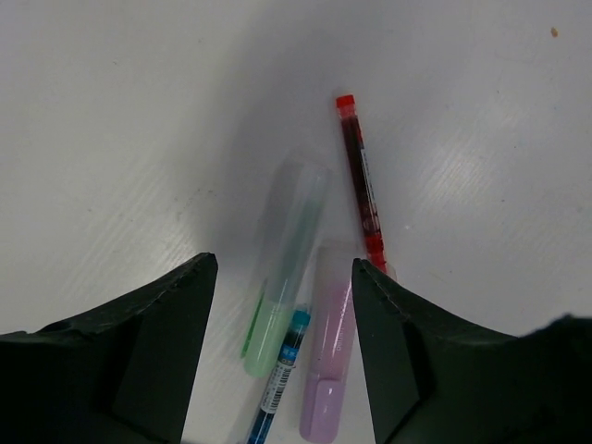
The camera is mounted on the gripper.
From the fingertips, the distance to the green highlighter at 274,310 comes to 0.06 metres.
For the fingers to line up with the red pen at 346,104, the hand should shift 0.03 metres right.
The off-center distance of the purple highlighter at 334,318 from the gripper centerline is 0.03 metres right.
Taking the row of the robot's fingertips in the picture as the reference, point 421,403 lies below it.
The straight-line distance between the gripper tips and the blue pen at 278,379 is 0.09 metres.
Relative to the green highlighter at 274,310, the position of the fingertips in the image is higher.
